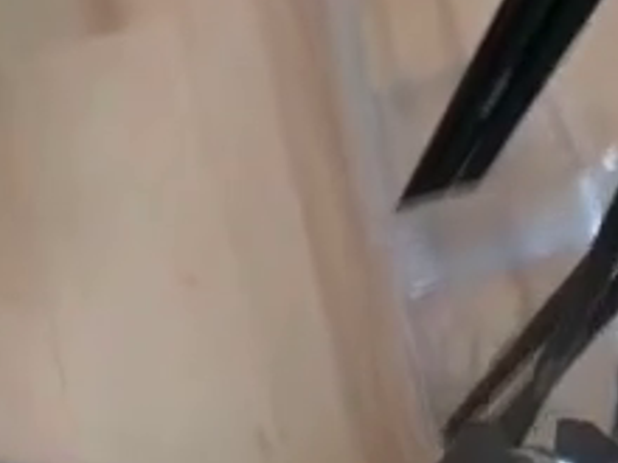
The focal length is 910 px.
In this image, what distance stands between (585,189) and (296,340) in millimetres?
85

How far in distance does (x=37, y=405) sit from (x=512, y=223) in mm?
129

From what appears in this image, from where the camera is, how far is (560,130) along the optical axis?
0.782 feet

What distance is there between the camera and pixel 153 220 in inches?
9.64

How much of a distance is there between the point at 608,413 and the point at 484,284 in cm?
4.6

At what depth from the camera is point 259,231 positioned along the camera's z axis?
24.1 cm

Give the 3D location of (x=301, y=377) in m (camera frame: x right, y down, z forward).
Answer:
(-0.001, 0.037, 0.233)

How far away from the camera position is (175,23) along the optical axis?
0.254m

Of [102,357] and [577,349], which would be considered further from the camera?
[102,357]

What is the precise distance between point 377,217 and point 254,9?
0.065 metres

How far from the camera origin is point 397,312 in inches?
9.20

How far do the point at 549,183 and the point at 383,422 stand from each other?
0.076 meters

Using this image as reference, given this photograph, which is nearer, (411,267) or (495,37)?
(495,37)

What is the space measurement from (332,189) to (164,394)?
68mm

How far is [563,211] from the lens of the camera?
0.766ft

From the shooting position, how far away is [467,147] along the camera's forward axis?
207 millimetres

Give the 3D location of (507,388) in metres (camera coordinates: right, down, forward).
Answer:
(0.046, 0.037, 0.207)

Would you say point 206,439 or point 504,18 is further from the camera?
point 206,439

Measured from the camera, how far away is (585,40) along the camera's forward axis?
0.243 m

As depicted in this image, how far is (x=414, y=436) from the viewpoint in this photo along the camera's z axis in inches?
8.95

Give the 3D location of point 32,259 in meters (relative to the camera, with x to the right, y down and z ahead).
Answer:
(-0.070, 0.008, 0.246)
